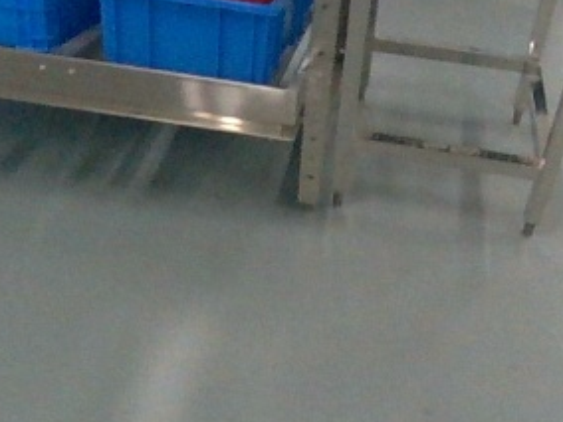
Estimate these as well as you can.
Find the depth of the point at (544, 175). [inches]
70.6in.

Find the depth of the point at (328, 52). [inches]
66.5in.

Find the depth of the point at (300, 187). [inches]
74.7in.

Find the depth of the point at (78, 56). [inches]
66.3in.

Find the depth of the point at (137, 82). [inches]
65.0in.

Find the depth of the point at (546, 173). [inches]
70.7in.

